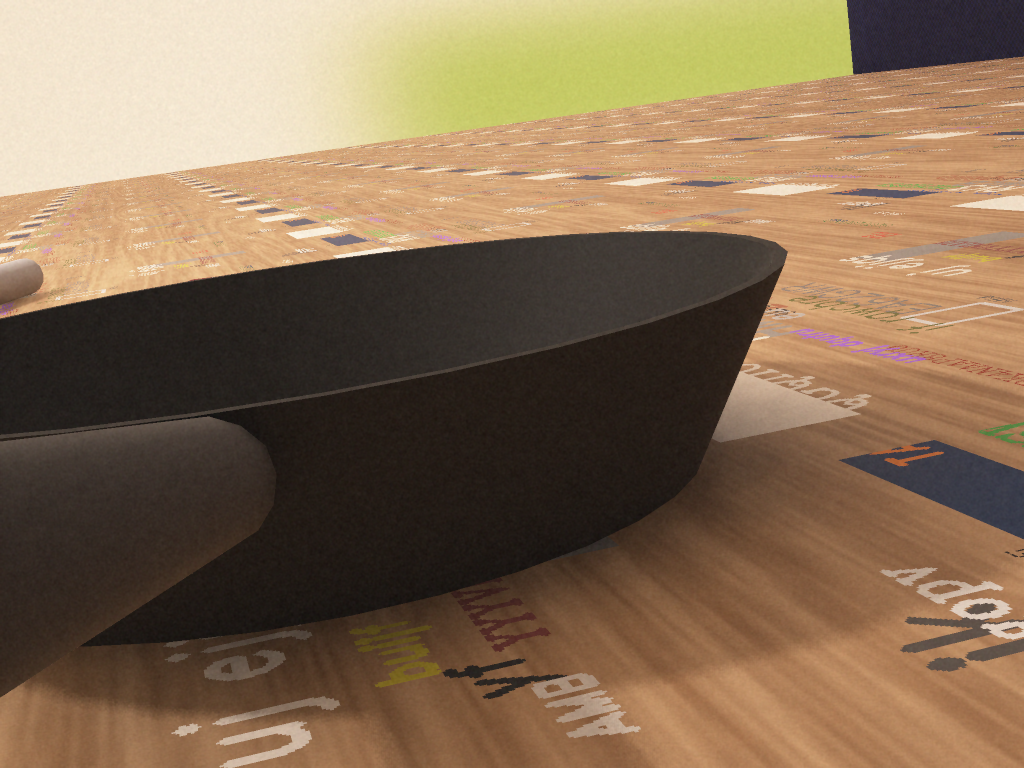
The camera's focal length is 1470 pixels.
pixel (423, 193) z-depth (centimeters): 158.0
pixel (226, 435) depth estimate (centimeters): 21.7
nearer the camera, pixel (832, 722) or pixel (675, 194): pixel (832, 722)
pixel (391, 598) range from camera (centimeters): 26.7
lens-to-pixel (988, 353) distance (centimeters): 41.0
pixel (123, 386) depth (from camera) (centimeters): 43.5
